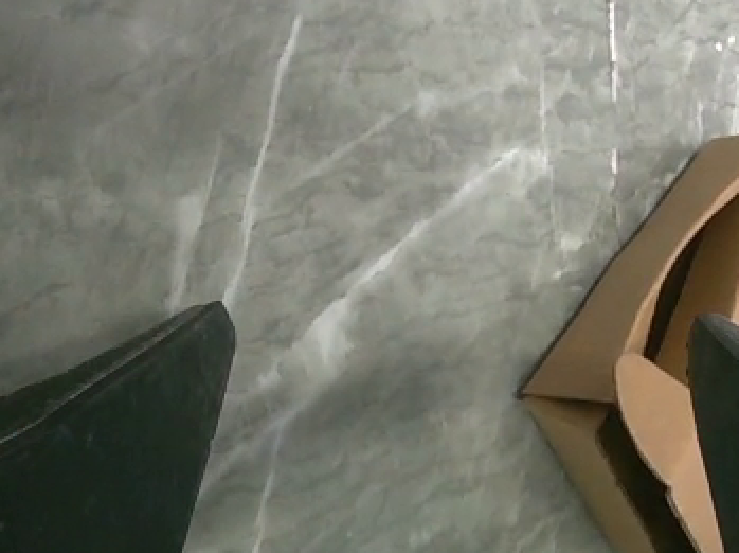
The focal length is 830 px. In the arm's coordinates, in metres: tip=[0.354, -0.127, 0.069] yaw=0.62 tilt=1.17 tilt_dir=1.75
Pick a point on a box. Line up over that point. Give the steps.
Box: pixel (729, 246)
Going straight down, the gripper lands at: (287, 324)
Error right in the image ≈ 0.148 m
Error up in the image ≈ 0.025 m
Image right, in the arm's axes = (cos(yaw), sin(yaw)) = (cos(0.62), sin(0.62)) = (0.814, 0.581)
Image up, in the arm's axes = (-sin(yaw), cos(yaw)) = (-0.581, 0.814)
Move = error right × image right + error up × image up = 0.148 × (0.814, 0.581) + 0.025 × (-0.581, 0.814) = (0.106, 0.106) m
Target = tip + move = (0.354, -0.127) + (0.106, 0.106) = (0.460, -0.021) m
Length of the move = √(0.106² + 0.106²) = 0.150 m
Lined up to begin with (within 0.02 m)? 0.150 ≥ 0.02, so no
